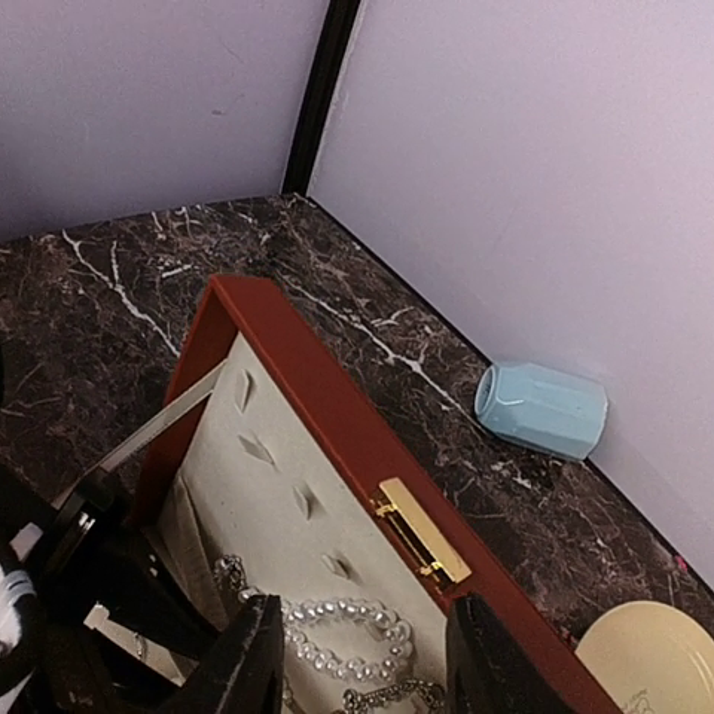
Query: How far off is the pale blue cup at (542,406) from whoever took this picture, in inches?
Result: The camera is 17.0 in from the pale blue cup at (542,406).
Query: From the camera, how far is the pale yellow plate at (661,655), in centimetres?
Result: That's 33.0 cm.
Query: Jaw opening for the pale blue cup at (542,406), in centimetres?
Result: 7.6 cm
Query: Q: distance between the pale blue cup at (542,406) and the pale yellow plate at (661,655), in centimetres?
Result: Around 25.0 cm, point to point.
